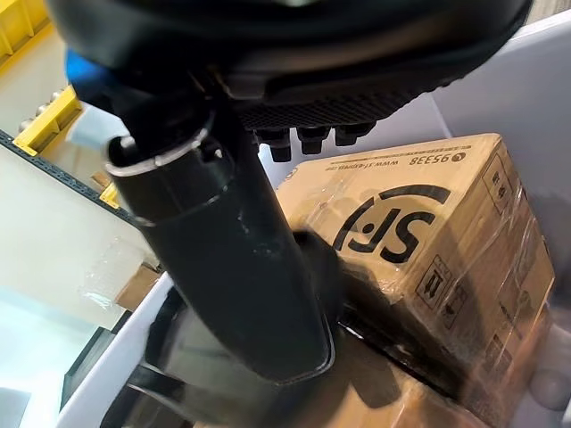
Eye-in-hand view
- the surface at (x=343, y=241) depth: 9.2 in
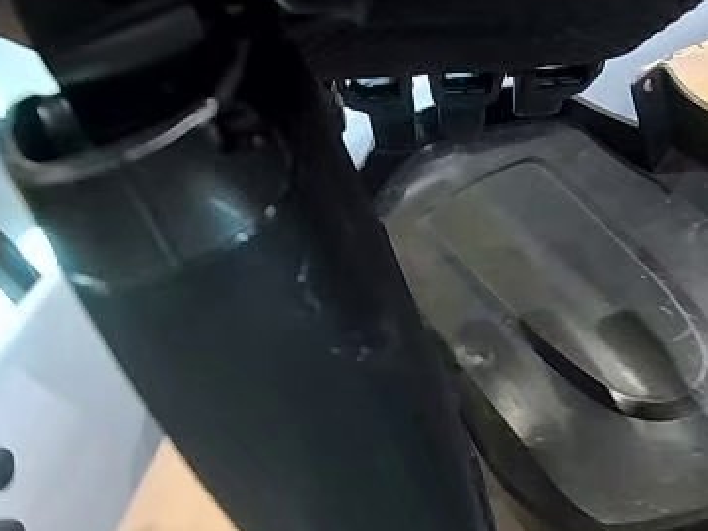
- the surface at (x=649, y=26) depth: 2.5 in
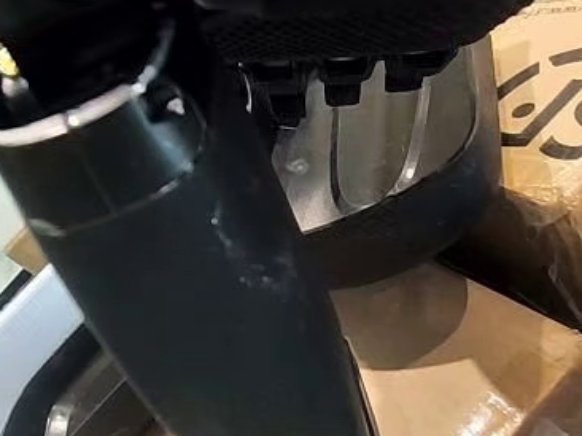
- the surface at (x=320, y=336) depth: 2.6 in
